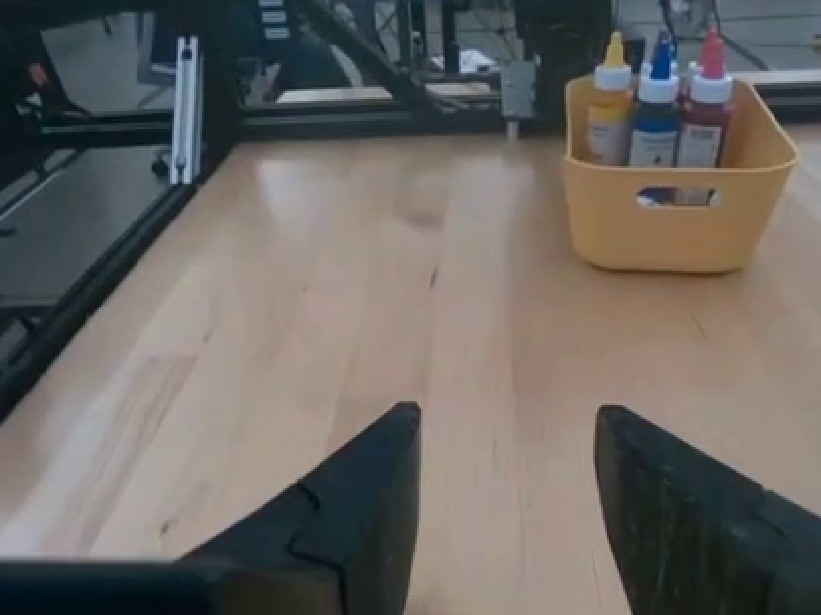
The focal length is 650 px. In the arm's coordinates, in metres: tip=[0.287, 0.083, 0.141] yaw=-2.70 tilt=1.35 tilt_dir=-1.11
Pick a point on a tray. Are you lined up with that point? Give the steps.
Tray: pixel (661, 230)
Where the gripper would land if lowered straight down: below the picture
Offset right in the picture ≈ 0.114 m
Offset up in the picture ≈ 0.300 m
Picture right, in the arm's axes = (cos(yaw), sin(yaw)) = (cos(-2.70), sin(-2.70)) = (-0.904, -0.427)
Picture up, in the arm's axes = (-sin(yaw), cos(yaw)) = (0.427, -0.904)
Move = offset right × picture right + offset up × picture up = 0.114 × (-0.904, -0.427) + 0.300 × (0.427, -0.904) = (0.025, -0.320) m
New position = tip + move = (0.287, 0.083) + (0.025, -0.320) = (0.312, -0.237) m
Distance to move = √(0.025² + (-0.320)²) = 0.321 m
Lined up (within 0.02 m)? 0.321 ≥ 0.02, so no
